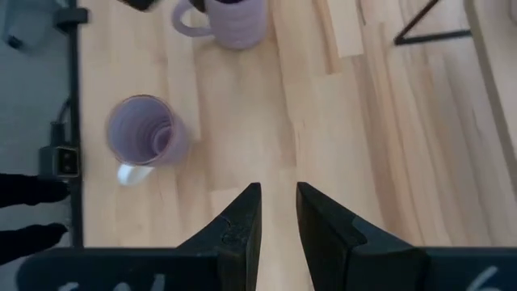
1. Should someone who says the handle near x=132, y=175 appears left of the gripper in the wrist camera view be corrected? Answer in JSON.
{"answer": "no"}
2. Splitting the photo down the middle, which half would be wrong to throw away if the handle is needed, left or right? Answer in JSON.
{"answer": "left"}
